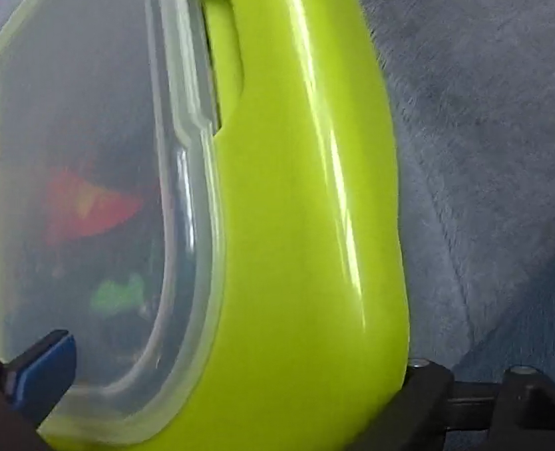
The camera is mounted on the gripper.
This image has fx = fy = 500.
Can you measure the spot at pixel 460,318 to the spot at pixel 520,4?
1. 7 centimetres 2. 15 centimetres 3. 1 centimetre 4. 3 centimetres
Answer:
2
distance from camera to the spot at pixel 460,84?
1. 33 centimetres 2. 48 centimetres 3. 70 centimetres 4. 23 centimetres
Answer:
4
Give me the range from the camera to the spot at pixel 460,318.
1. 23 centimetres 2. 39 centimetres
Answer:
1
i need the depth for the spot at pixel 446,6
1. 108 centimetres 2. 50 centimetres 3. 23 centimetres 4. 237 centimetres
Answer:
3
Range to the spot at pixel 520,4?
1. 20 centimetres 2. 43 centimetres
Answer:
1
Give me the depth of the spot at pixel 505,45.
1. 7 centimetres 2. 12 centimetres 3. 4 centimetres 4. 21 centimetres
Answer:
4
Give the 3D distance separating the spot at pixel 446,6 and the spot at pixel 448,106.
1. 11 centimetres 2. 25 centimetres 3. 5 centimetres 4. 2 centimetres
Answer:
3
